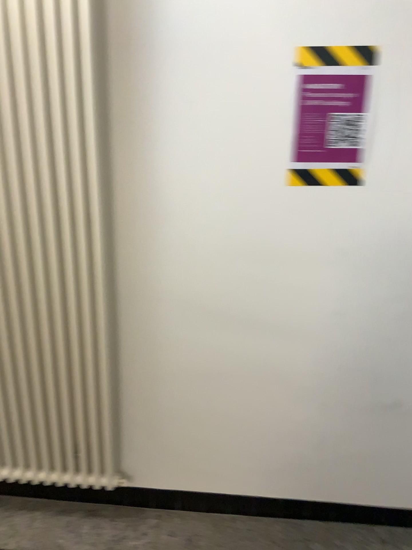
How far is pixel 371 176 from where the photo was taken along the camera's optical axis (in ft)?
4.48

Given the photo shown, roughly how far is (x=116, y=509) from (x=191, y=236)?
1117 millimetres

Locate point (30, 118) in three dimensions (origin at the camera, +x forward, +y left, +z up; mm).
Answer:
(1281, 490, 421)

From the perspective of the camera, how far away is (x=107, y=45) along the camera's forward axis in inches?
50.2

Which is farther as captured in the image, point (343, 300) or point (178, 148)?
point (343, 300)

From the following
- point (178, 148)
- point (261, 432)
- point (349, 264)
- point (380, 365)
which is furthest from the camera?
point (261, 432)

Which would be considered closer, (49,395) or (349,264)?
(349,264)

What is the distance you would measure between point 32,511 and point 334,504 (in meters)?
1.16

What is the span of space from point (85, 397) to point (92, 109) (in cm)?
94

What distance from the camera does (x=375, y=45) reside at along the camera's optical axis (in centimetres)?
125

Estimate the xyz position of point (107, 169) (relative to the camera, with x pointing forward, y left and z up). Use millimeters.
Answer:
(1387, 296, 300)

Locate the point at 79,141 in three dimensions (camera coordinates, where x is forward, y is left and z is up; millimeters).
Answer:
(1335, 366, 370)

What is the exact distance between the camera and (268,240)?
144 centimetres

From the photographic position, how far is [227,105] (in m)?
1.31

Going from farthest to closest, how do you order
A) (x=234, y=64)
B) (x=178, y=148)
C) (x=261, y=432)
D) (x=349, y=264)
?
(x=261, y=432), (x=349, y=264), (x=178, y=148), (x=234, y=64)

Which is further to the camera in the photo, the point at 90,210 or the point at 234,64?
the point at 90,210

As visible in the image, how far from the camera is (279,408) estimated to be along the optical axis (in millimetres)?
1647

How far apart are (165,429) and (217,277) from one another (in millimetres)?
634

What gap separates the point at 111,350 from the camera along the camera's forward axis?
160 centimetres

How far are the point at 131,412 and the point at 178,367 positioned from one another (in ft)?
0.86

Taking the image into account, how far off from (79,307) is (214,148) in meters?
0.66

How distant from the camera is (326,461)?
5.61ft

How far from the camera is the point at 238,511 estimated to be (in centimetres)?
176
